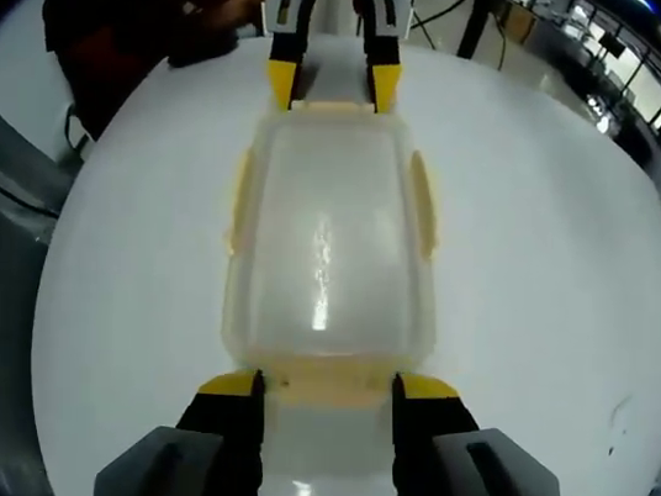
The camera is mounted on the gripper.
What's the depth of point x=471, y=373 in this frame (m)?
Approximately 0.120 m.

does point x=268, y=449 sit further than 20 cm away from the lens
No.

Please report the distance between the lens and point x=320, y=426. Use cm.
Approximately 10.9 cm.

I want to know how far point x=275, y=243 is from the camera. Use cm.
Approximately 14.1 cm.

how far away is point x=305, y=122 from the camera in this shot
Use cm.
Approximately 18.3 cm.

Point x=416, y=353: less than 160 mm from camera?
Yes.

